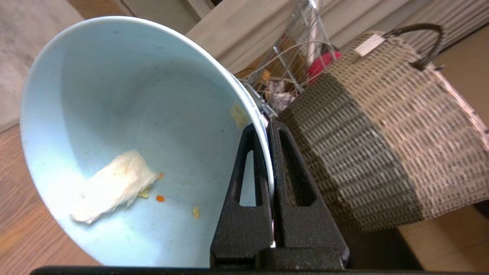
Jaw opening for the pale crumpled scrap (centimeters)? 2.2cm
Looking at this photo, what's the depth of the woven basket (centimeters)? 45.2cm
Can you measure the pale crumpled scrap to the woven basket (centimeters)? 44.6cm
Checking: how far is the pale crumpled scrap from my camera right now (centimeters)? 13.7cm
